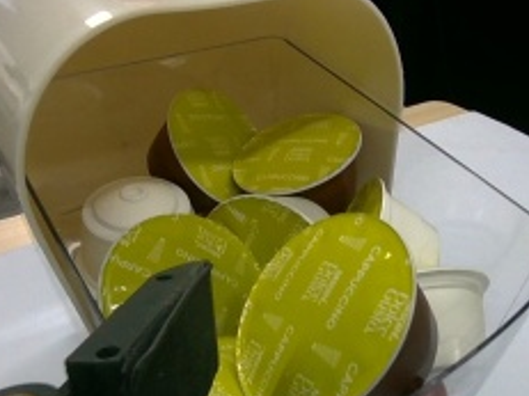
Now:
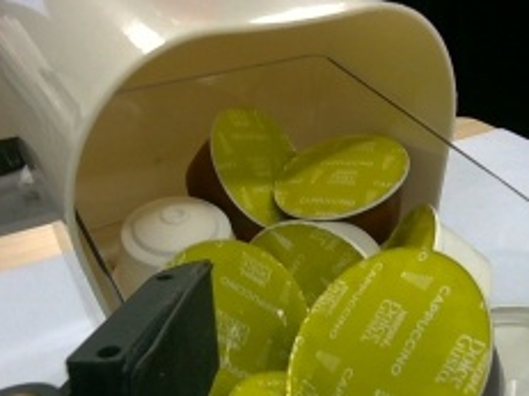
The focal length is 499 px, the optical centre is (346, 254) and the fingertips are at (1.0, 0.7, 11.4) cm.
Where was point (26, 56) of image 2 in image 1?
out of view
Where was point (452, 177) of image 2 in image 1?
[403, 153]
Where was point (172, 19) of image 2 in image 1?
out of view
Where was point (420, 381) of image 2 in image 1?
[351, 332]
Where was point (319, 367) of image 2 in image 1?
[265, 327]
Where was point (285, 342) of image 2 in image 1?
[239, 309]
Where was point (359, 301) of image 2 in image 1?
[301, 265]
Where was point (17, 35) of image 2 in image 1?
out of view
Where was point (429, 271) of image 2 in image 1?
[363, 233]
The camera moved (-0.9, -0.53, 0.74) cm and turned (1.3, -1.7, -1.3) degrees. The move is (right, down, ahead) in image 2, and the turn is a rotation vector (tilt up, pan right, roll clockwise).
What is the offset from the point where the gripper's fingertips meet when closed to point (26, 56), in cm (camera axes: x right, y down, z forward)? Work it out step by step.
In image 1: out of view, so can't triangulate
Depth ~ 15.3 cm
Right of the camera ~ -9.9 cm
Down from the camera ~ -6.2 cm
Offset = (right, down, depth) - fingertips = (-9.9, -6.2, 15.3) - (1.0, 0.7, 11.4) = (-10.9, -6.9, 3.9) cm
Between the fingers? no
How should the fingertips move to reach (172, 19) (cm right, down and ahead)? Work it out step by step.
In image 1: out of view, so can't triangulate
Depth ~ 11.5 cm
Right of the camera = (x - centre x) * depth / focal length = (172 - 346) * 11.5 / 499 = -4.0 cm
Down from the camera = (y - centre y) * depth / focal length = (19 - 254) * 11.5 / 499 = -5.4 cm
Offset = (right, down, depth) - fingertips = (-4.0, -5.4, 11.5) - (1.0, 0.7, 11.4) = (-5.0, -6.1, 0.1) cm
Between the fingers? no
